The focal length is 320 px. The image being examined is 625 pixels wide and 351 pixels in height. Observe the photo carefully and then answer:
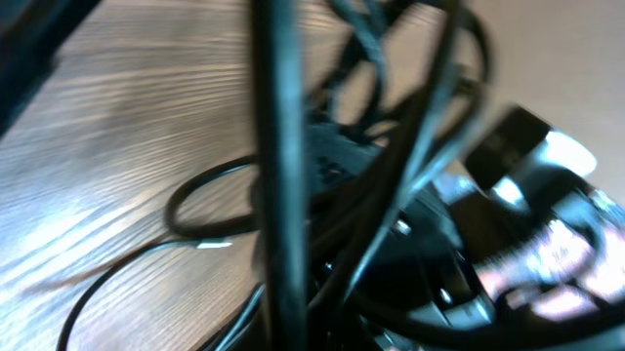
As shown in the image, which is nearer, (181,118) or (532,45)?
(181,118)

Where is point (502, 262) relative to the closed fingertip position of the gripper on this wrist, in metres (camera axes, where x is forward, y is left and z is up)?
(0.053, -0.090, -0.007)

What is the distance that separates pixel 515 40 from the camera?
680 mm

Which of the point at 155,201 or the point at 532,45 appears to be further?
the point at 532,45

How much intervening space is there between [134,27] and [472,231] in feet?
0.705

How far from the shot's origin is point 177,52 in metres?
0.205

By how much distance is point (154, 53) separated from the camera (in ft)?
0.635

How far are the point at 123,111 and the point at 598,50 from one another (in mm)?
816

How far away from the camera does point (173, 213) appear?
0.805ft

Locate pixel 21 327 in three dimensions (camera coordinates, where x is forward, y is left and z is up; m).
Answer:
(0.184, 0.171, -0.088)

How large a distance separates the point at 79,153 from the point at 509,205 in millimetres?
227

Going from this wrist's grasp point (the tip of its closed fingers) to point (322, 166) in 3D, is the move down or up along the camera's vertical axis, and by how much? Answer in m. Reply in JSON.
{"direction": "up", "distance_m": 0.038}

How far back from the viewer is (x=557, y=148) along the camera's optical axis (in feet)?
0.440

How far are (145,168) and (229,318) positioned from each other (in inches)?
8.63

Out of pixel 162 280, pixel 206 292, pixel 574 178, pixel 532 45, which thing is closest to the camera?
pixel 574 178

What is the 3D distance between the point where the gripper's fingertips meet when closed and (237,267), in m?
0.265

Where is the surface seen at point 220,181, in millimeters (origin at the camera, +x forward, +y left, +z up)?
(276, 81, -5)

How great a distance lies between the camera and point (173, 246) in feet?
0.842

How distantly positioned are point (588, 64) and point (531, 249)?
70.4 centimetres

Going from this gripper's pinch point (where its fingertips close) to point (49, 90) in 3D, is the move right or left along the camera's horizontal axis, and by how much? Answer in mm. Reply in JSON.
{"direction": "left", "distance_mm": 132}

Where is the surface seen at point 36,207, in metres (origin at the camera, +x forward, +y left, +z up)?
(0.170, 0.150, -0.017)

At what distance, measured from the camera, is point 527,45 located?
2.201 feet

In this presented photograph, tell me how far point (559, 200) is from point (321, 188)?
105 mm

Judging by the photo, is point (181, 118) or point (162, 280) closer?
point (181, 118)

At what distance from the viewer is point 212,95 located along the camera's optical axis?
23.9 cm

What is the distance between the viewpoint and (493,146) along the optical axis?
0.164m

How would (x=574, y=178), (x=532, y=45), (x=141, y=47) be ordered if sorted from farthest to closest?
(x=532, y=45) > (x=141, y=47) > (x=574, y=178)
